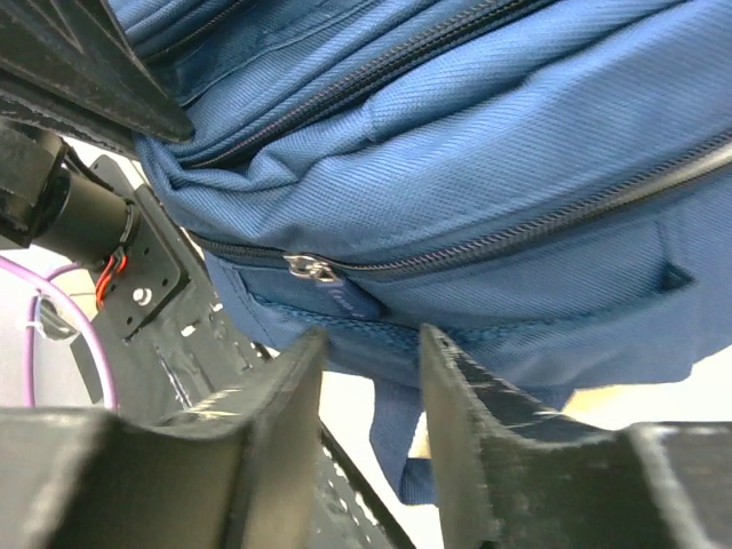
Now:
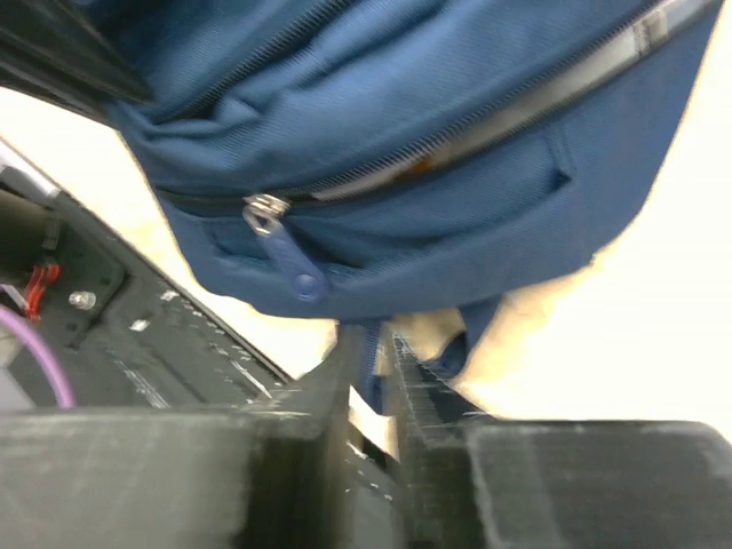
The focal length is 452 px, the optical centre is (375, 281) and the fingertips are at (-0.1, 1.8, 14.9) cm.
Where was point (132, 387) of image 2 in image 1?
[169, 390]
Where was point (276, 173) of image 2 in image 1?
[305, 245]
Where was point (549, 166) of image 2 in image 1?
[658, 257]
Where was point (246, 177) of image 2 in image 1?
[273, 242]
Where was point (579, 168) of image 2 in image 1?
[696, 264]
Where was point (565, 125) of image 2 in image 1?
[685, 210]
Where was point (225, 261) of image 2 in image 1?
[263, 309]
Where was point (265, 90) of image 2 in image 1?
[304, 152]
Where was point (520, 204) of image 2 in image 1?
[617, 298]
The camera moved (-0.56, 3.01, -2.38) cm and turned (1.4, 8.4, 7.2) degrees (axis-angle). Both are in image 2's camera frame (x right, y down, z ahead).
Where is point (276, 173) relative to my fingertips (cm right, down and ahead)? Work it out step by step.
In image 1: (305, 245)
Lens distortion: small
Corrected for the turn = (305, 245) rotated by (-1.4, -8.4, -7.2) degrees = (232, 269)
Disparity in y = 269 - 173 = 96 px
Pixels from centre = 269 - 281 = -12 px
Depth = (focal length × move down - pixels from centre × move ahead) / disparity = (452 × 3.01 - (-12) × (-2.38)) / 96 = (1360.52 - 28.56) / 96 = 1331.96 / 96 = 13.9 cm
Right of the camera = (x - centre x) × depth / focal length = (276 - 375) × 13.9 / 452 = -3.0 cm
Down from the camera = (y - centre y) × depth / focal length = (173 - 281) × 13.9 / 452 = -3.3 cm
From the fingertips = (right, down, depth) - fingertips = (-3.0, -3.3, 13.9) - (-0.1, 1.8, 14.9) = (-2.9, -5.1, -1.0) cm
Would the fingertips close on that exact spot? no
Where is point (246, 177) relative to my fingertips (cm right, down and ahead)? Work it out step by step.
In image 1: (273, 242)
Lens distortion: small
Corrected for the turn = (273, 242) rotated by (-1.4, -8.4, -7.2) degrees = (197, 270)
Disparity in y = 270 - 177 = 93 px
Pixels from centre = 270 - 281 = -11 px
Depth = (focal length × move down - pixels from centre × move ahead) / disparity = (452 × 3.01 - (-11) × (-2.38)) / 93 = (1360.52 - 26.18) / 93 = 1334.34 / 93 = 14.3 cm
Right of the camera = (x - centre x) × depth / focal length = (246 - 375) × 14.3 / 452 = -4.1 cm
Down from the camera = (y - centre y) × depth / focal length = (177 - 281) × 14.3 / 452 = -3.3 cm
From the fingertips = (right, down, depth) - fingertips = (-4.1, -3.3, 14.3) - (-0.1, 1.8, 14.9) = (-4.0, -5.1, -0.6) cm
Would the fingertips close on that exact spot? no
